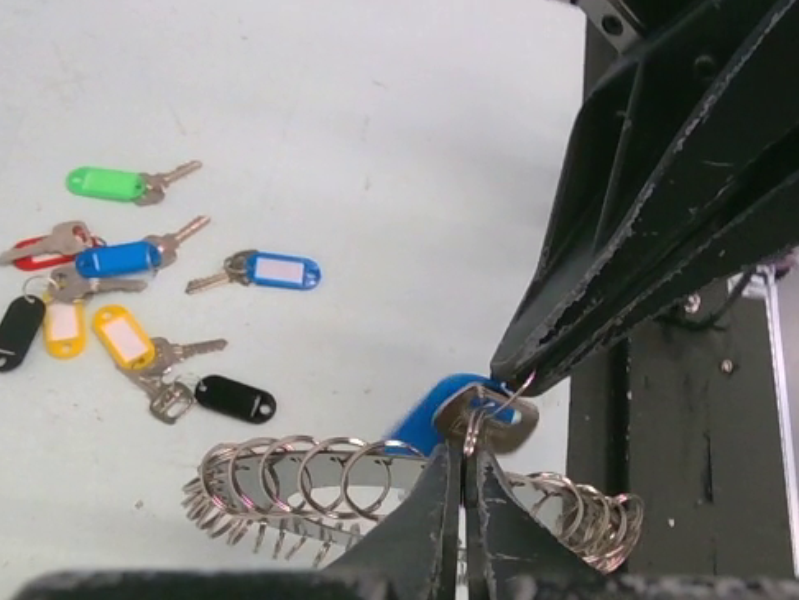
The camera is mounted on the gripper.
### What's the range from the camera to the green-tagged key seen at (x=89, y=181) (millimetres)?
422

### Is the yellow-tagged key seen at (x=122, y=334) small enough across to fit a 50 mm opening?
Yes.

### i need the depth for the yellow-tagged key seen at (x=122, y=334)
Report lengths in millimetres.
386

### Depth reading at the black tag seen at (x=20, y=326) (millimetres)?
372

